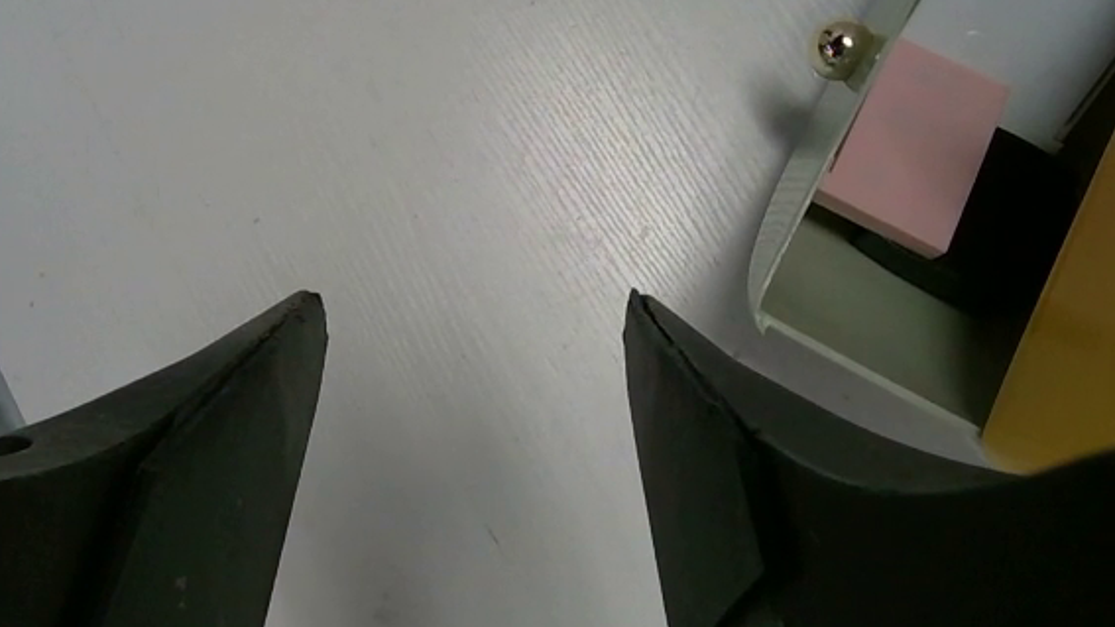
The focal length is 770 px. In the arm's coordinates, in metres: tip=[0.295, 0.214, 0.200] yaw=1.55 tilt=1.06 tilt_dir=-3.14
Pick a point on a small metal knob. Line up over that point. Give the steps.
Small metal knob: pixel (844, 42)
Spot straight below the gripper: (510, 339)
Offset right in the image ≈ 0.123 m
Offset up in the image ≈ 0.105 m
Image right, in the arm's axes = (cos(yaw), sin(yaw)) = (cos(1.55), sin(1.55)) = (0.021, 1.000)
Image up, in the arm's axes = (-sin(yaw), cos(yaw)) = (-1.000, 0.021)
Move = offset right × image right + offset up × image up = 0.123 × (0.021, 1.000) + 0.105 × (-1.000, 0.021) = (-0.102, 0.125) m
New position = tip + move = (0.295, 0.214) + (-0.102, 0.125) = (0.193, 0.339) m
Distance to move = √((-0.102)² + 0.125²) = 0.161 m
Lined up already (within 0.02 m)? 0.161 ≥ 0.02, so no
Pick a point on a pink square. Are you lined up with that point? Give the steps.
Pink square: pixel (901, 179)
Spot straight below the gripper: (510, 339)
Offset right in the image ≈ 0.142 m
Offset up in the image ≈ 0.056 m
Image right, in the arm's axes = (cos(yaw), sin(yaw)) = (cos(1.55), sin(1.55)) = (0.021, 1.000)
Image up, in the arm's axes = (-sin(yaw), cos(yaw)) = (-1.000, 0.021)
Move = offset right × image right + offset up × image up = 0.142 × (0.021, 1.000) + 0.056 × (-1.000, 0.021) = (-0.053, 0.143) m
New position = tip + move = (0.295, 0.214) + (-0.053, 0.143) = (0.242, 0.357) m
Distance to move = √((-0.053)² + 0.143²) = 0.153 m
Lined up (within 0.02 m)? 0.153 ≥ 0.02, so no
